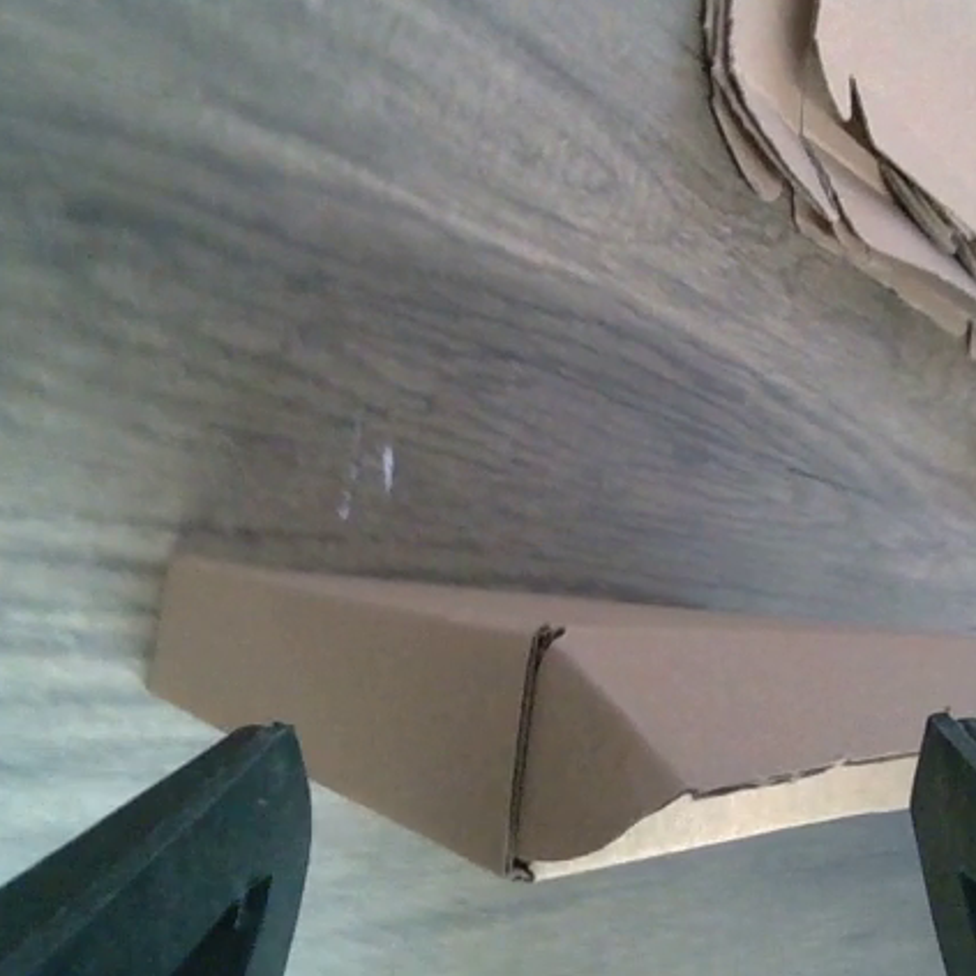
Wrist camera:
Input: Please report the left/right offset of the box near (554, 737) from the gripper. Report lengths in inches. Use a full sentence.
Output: The left/right gap between the gripper fingers and the box near (554, 737) measures 0.3 in to the left.
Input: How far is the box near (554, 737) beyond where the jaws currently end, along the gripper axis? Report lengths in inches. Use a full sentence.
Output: Along the tool axis, the box near (554, 737) sits beyond the tool tip by 0.6 in.
